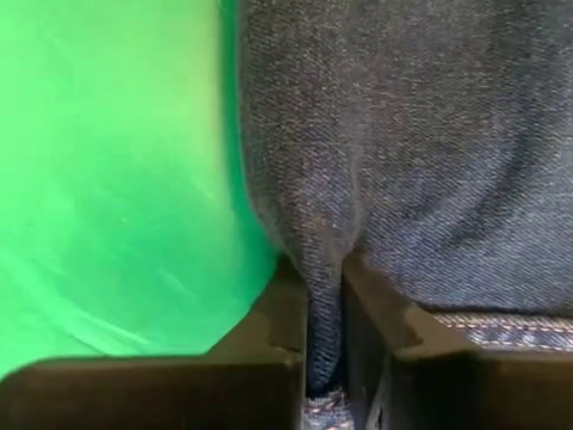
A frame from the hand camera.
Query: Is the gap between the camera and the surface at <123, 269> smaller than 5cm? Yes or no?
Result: no
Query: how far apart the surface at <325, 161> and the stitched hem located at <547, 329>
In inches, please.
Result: 3.5in
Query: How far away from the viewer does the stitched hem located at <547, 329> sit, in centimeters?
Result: 12.0cm
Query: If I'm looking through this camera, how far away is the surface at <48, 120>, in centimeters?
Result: 9.4cm
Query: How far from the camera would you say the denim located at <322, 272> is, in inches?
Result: 3.8in
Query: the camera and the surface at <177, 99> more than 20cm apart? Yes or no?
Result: no
